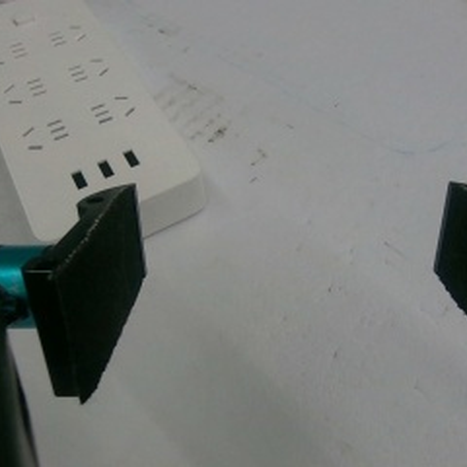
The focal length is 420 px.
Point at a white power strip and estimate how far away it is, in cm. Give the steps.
Pixel: (88, 139)
Edge pixels: (0, 146), (145, 90)
Apparent size = √((145 − 0)² + (146 − 90)²) = 155 px
Real size ≈ 8.5 cm
Depth = focal length × real size ÷ apparent size = 420 × 8.5 ÷ 155 = 23.0 cm
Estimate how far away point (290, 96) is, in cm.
29.5
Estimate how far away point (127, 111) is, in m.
0.24
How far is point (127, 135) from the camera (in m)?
0.23
